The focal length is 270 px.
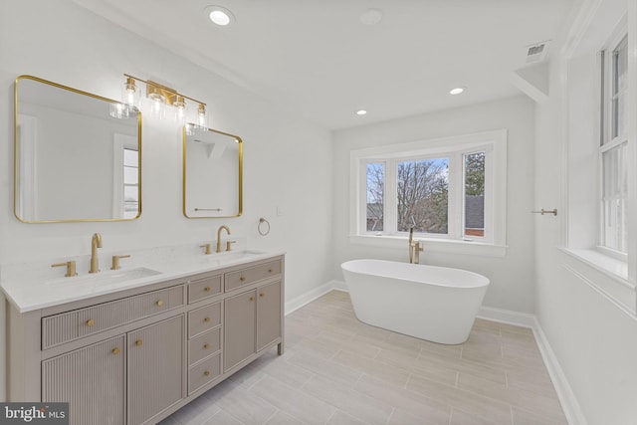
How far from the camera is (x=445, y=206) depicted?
11.8 ft

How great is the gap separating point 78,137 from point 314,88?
75.4 inches

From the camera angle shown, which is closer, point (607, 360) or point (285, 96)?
point (607, 360)

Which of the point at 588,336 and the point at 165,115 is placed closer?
the point at 588,336

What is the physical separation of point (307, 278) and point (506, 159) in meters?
2.69

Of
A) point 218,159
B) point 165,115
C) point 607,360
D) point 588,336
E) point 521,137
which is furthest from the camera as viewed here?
point 521,137

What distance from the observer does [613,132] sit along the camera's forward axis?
4.97 ft

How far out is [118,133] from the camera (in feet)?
5.69

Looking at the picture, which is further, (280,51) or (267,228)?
(267,228)

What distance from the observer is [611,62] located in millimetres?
1529

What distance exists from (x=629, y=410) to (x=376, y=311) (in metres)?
1.91

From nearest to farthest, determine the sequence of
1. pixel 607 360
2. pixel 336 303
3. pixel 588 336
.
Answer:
pixel 607 360 < pixel 588 336 < pixel 336 303

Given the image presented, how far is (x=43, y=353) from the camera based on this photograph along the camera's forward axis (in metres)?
1.10

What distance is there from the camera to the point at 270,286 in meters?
2.18

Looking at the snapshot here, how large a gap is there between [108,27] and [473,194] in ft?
12.4

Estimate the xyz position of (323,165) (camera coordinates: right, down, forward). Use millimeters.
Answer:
(79, -679, 3914)

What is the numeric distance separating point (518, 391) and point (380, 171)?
2.93m

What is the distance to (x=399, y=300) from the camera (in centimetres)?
264

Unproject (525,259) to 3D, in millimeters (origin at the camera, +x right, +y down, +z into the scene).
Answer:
(2187, 495, 2855)

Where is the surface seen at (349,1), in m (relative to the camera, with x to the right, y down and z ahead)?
(0.18, -1.22, 1.55)

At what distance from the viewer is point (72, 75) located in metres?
1.56

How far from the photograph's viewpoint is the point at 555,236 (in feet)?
6.59

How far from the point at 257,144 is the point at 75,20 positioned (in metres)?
1.51
